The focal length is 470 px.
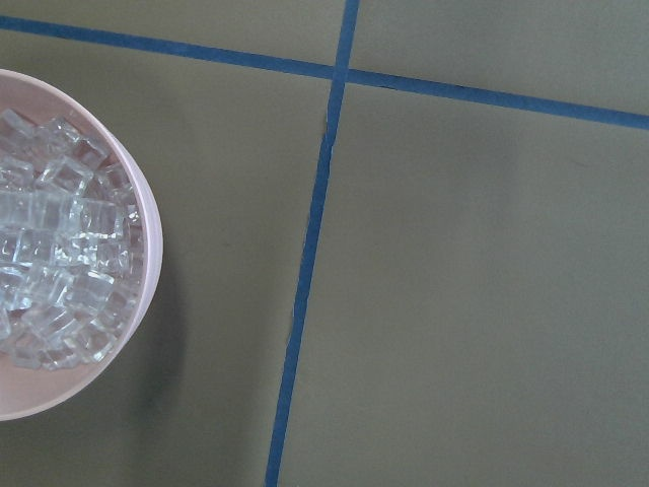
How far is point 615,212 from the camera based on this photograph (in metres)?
0.345

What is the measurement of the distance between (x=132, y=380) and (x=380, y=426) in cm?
19.4

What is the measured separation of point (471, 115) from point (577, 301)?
0.160 m

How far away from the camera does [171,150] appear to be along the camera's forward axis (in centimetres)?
35.4

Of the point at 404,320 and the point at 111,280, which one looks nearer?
the point at 111,280

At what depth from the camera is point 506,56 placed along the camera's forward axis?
344mm

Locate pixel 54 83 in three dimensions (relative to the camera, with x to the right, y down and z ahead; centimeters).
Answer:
(-20.7, -12.1, 35.6)

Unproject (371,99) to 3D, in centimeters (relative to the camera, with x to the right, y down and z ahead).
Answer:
(3.4, -10.5, 34.8)

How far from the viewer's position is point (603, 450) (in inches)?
13.84

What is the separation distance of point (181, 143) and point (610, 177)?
320mm

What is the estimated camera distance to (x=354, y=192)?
0.351 metres

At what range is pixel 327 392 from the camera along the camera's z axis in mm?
357

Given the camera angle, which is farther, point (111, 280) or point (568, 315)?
point (568, 315)

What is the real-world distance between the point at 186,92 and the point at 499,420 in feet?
1.120

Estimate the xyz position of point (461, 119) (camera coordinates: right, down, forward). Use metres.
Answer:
(0.101, -0.091, 0.346)

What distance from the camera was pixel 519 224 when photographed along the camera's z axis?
1.141ft

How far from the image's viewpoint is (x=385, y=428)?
35.7 centimetres

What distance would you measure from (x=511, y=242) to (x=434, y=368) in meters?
0.110

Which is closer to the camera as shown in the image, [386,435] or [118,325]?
[118,325]

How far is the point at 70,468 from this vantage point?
0.365m

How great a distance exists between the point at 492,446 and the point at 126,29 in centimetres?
41.9
